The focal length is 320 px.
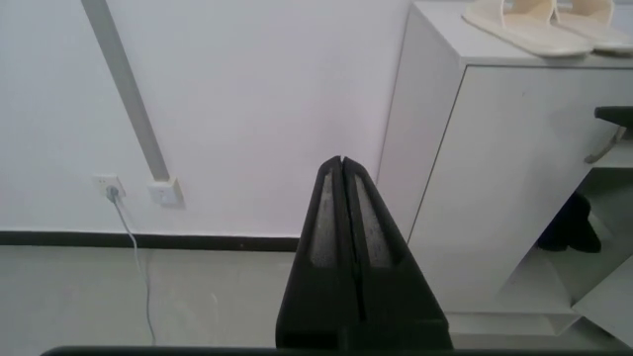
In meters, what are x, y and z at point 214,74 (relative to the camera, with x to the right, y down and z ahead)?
(-0.189, -0.204, 0.609)

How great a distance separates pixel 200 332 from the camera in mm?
783

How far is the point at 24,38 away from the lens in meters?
0.56

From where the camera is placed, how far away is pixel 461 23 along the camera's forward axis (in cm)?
42.6

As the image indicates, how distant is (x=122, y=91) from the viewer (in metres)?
0.61

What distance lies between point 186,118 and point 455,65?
523 mm

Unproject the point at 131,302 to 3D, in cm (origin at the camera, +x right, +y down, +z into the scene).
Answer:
(-47.1, 31.1, 82.2)

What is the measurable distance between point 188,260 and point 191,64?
1.798 feet

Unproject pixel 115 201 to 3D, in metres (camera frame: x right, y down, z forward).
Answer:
(-0.497, 0.049, 0.799)

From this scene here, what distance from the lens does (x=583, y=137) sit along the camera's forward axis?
410mm

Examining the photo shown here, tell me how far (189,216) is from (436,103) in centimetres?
67.8

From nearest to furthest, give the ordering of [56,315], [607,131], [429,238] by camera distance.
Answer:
1. [607,131]
2. [429,238]
3. [56,315]

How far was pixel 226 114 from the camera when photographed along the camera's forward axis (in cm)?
66.0

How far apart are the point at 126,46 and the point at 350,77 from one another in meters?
0.41

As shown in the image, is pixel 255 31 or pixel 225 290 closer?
pixel 255 31

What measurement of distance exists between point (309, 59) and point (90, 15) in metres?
0.37

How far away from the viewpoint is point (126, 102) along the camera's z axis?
623mm

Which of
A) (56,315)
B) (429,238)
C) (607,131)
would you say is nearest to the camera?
(607,131)

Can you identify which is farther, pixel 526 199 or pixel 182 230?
pixel 182 230

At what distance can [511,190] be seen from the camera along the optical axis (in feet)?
1.53

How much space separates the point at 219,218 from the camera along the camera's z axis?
85.0cm

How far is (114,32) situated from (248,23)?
0.777ft
